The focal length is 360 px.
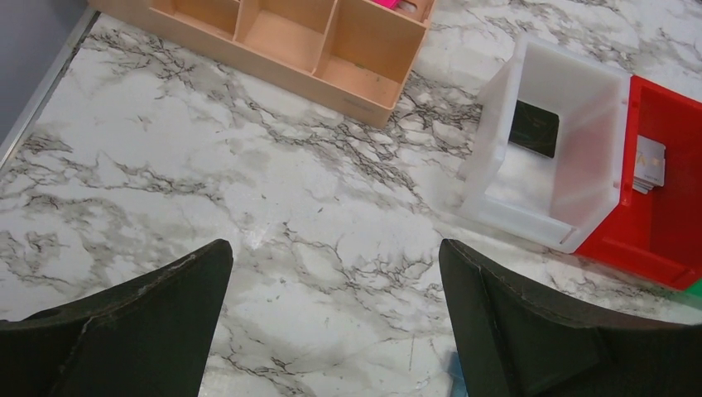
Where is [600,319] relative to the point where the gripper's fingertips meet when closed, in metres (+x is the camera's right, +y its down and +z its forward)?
(0.053, 0.003, -0.083)

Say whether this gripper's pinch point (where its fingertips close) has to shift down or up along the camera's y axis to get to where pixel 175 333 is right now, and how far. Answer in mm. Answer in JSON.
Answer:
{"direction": "down", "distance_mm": 18}

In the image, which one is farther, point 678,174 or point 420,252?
point 678,174

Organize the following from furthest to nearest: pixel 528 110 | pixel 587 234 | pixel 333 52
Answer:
pixel 528 110, pixel 333 52, pixel 587 234

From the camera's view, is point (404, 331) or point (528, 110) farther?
point (528, 110)

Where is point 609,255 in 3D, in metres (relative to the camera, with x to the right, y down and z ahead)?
(0.246, 0.051, 0.343)

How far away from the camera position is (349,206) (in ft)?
1.15

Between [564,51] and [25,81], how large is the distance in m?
0.52

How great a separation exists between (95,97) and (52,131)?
48mm

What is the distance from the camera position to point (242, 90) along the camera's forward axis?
1.195 feet

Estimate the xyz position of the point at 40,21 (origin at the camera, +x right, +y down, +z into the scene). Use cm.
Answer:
(-29.9, -17.3, 33.9)

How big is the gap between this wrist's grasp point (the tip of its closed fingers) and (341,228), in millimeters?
196

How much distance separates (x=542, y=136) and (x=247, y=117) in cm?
32.0

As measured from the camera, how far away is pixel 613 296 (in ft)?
1.22

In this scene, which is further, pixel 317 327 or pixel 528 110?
pixel 528 110

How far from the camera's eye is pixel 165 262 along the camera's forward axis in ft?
1.03

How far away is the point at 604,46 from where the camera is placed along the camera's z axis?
0.46 m

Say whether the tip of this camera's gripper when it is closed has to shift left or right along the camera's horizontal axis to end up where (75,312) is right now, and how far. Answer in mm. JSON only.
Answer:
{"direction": "left", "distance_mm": 51}

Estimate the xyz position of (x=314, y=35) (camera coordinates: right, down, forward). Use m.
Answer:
(-0.041, -0.174, 0.372)

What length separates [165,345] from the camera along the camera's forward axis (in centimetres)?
9.5

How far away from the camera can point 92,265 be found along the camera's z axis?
0.995 feet

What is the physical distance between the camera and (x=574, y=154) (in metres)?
0.37

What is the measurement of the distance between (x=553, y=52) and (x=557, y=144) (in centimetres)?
10.9

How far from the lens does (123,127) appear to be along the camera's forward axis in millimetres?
337

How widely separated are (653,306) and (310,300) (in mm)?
361

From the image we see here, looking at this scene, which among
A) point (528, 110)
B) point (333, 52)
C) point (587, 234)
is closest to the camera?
point (587, 234)

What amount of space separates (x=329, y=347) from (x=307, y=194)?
0.465ft
